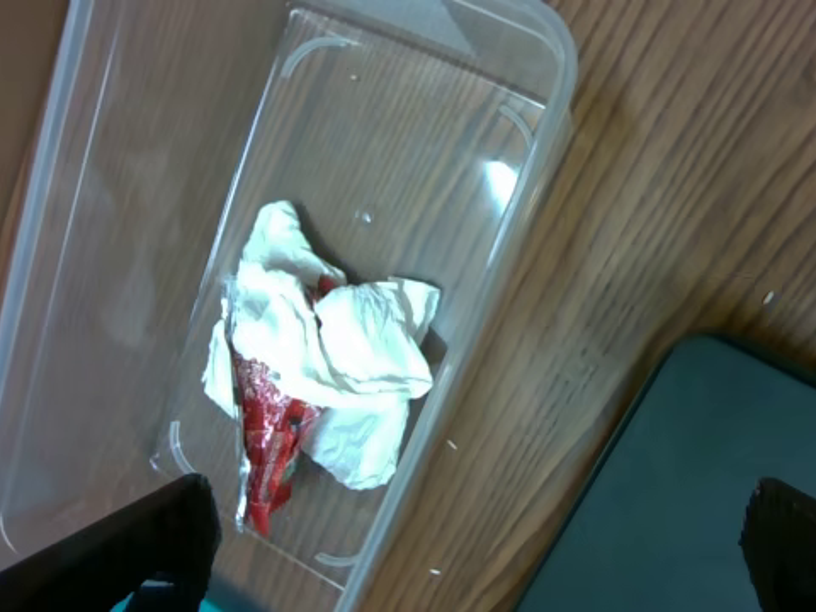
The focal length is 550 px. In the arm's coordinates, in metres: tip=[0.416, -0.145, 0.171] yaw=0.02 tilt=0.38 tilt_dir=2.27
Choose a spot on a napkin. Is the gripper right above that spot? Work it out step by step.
Napkin: pixel (347, 368)
Spot straight below the gripper: (571, 328)
Gap right in the picture ≈ -0.102 m
Gap up in the picture ≈ -0.018 m
Picture right, in the arm's axes = (cos(yaw), sin(yaw)) = (cos(0.02), sin(0.02)) = (1.000, 0.020)
Picture up, in the arm's axes = (-sin(yaw), cos(yaw)) = (-0.020, 1.000)
Move = gap right × picture right + gap up × picture up = -0.102 × (1.000, 0.020) + (-0.018) × (-0.020, 1.000) = (-0.102, -0.020) m
Target = tip + move = (0.416, -0.145) + (-0.102, -0.020) = (0.314, -0.165) m
Distance to move = √((-0.102)² + (-0.020)²) = 0.104 m
Lined up (within 0.02 m)? 0.104 ≥ 0.02, so no
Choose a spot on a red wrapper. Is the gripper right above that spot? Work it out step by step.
Red wrapper: pixel (271, 446)
Spot straight below the gripper: (571, 328)
Gap right in the picture ≈ -0.147 m
Gap up in the picture ≈ -0.062 m
Picture right, in the arm's axes = (cos(yaw), sin(yaw)) = (cos(0.02), sin(0.02)) = (1.000, 0.020)
Picture up, in the arm's axes = (-sin(yaw), cos(yaw)) = (-0.020, 1.000)
Move = gap right × picture right + gap up × picture up = -0.147 × (1.000, 0.020) + (-0.062) × (-0.020, 1.000) = (-0.146, -0.065) m
Target = tip + move = (0.416, -0.145) + (-0.146, -0.065) = (0.270, -0.210) m
Distance to move = √((-0.146)² + (-0.065)²) = 0.160 m
Lined up (within 0.02 m)? 0.160 ≥ 0.02, so no
